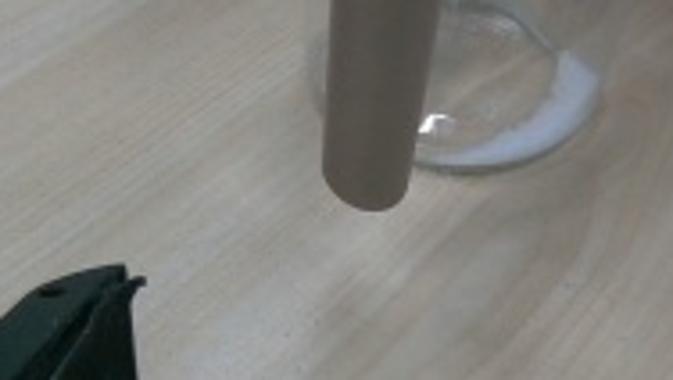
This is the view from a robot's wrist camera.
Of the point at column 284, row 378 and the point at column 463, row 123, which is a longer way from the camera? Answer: point at column 463, row 123
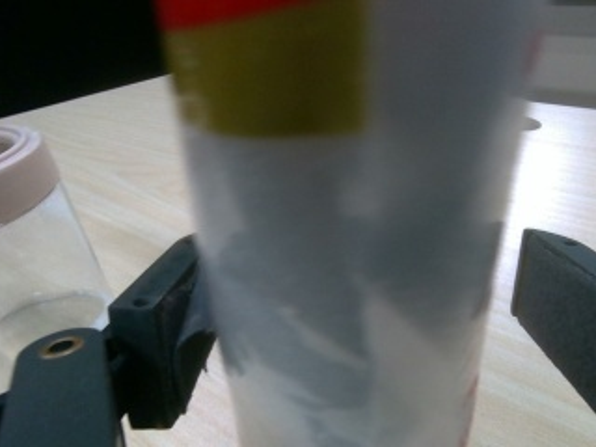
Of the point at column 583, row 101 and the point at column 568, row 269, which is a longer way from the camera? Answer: point at column 583, row 101
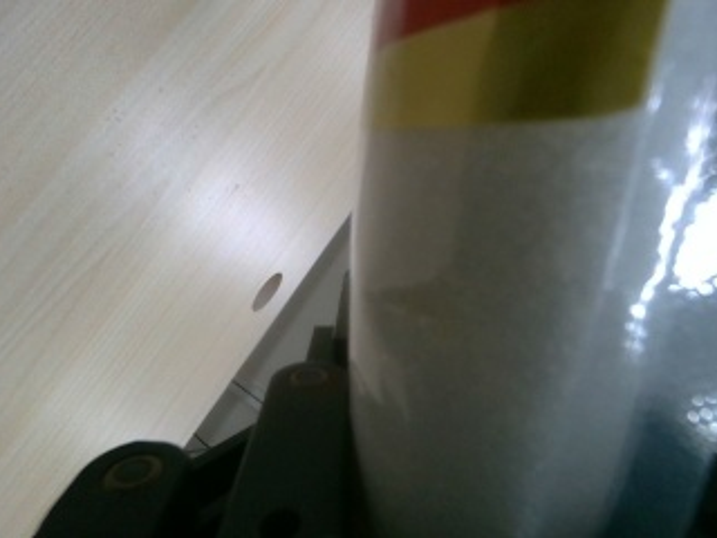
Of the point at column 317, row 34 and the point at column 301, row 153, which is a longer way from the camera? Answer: point at column 301, row 153
